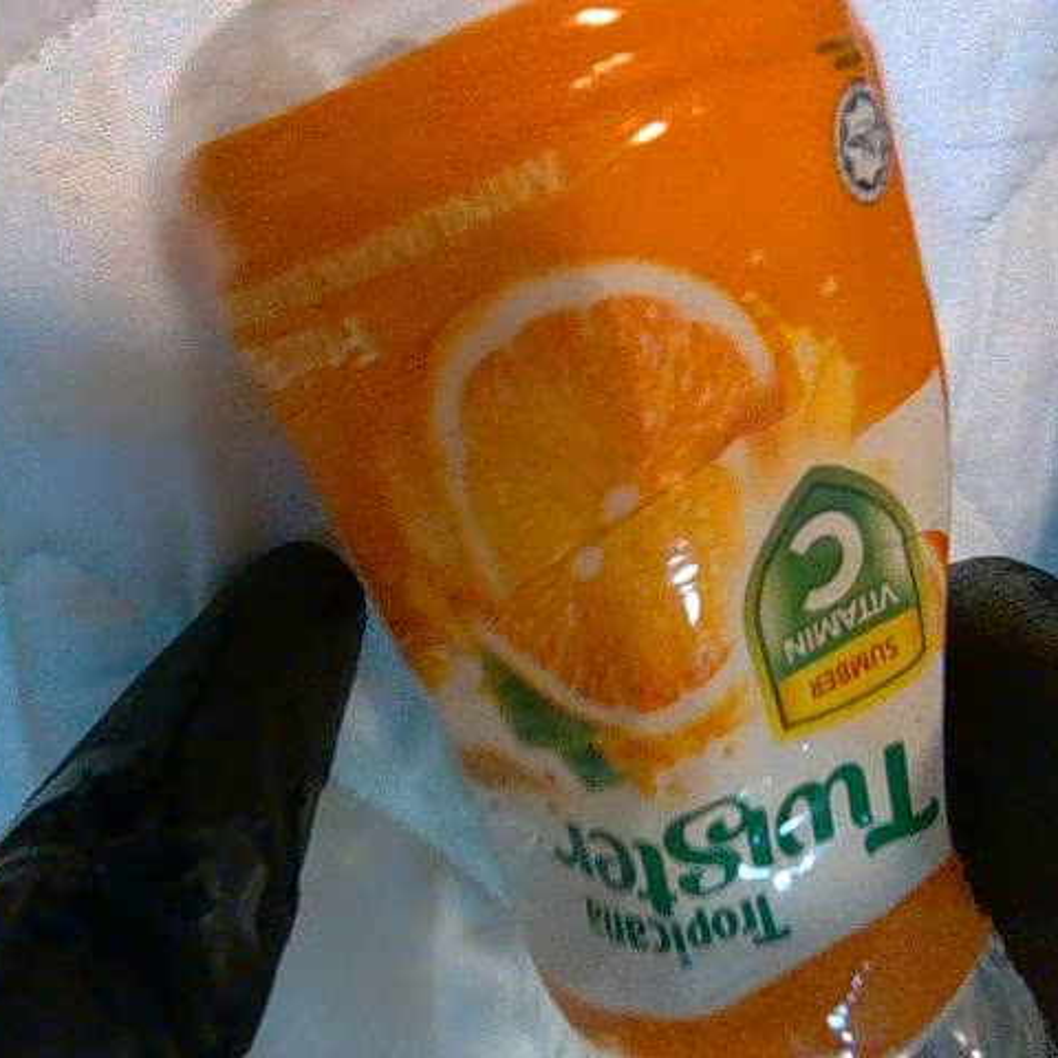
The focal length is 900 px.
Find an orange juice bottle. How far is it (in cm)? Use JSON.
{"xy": [580, 309], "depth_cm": 6.1}
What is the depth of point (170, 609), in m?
0.09
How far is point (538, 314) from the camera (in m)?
0.06
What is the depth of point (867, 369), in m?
0.07
